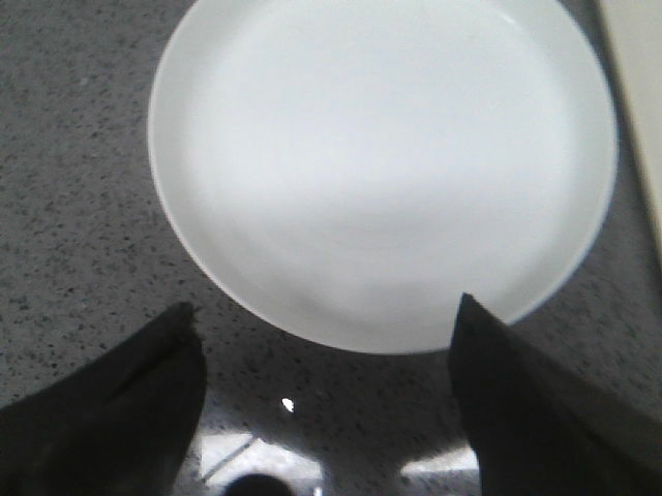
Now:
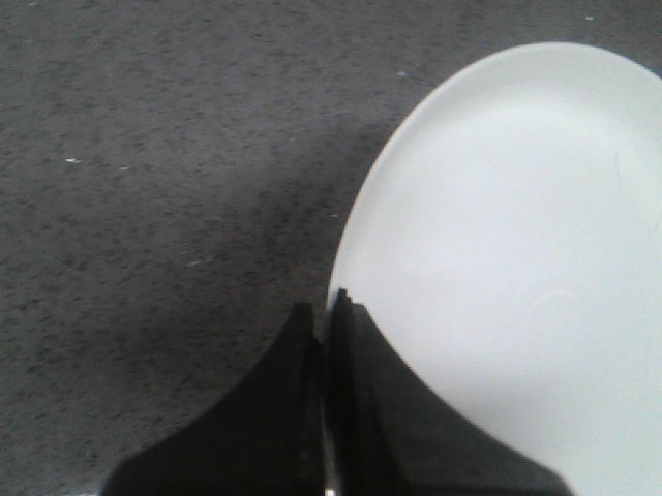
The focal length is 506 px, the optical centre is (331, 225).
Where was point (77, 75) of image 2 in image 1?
out of view
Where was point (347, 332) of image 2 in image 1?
on the gripper
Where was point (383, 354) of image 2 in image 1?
on the gripper
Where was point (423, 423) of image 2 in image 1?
on the gripper
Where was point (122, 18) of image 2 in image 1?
out of view
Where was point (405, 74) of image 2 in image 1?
out of view
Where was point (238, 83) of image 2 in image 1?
out of view
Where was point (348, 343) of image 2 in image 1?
on the gripper
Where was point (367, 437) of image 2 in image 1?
on the gripper
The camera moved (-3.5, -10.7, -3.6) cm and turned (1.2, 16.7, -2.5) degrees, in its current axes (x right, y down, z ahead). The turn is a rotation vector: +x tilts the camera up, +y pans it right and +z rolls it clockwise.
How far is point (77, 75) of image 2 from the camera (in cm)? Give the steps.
Match in image 1: out of view, so can't triangulate
Estimated depth ≈ 26.9 cm
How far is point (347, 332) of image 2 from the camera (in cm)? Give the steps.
Match in image 1: it moves with the camera, so can't triangulate
Estimated depth ≈ 10.6 cm
